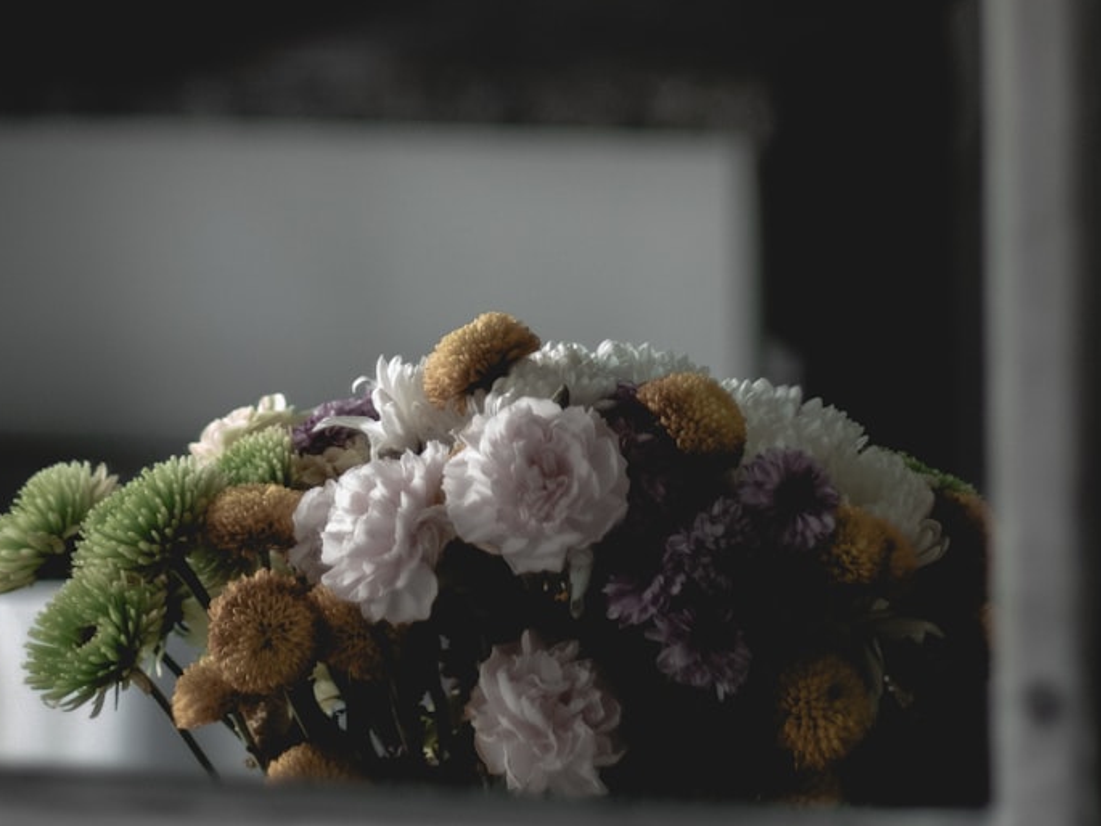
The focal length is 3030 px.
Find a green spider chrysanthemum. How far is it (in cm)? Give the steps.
Location: (150, 519)
Edges: (77, 569), (214, 470)
Apparent size = √((214 - 77)² + (569 - 470)²) = 169 px
True size ≈ 6.2 cm
Depth = focal length × true size / apparent size = 3030 × 6.2 / 169 = 111.2 cm
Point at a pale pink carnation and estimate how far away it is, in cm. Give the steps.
Location: (537, 482)
Edges: (446, 503), (624, 465)
Apparent size = √((624 - 446)² + (503 - 465)²) = 182 px
True size ≈ 6.4 cm
Depth = focal length × true size / apparent size = 3030 × 6.4 / 182 = 106.5 cm
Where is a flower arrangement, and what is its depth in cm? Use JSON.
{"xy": [532, 585], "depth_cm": 111.0}
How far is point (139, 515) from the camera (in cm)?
111.4
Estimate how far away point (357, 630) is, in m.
1.09
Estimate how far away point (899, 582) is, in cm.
110.2
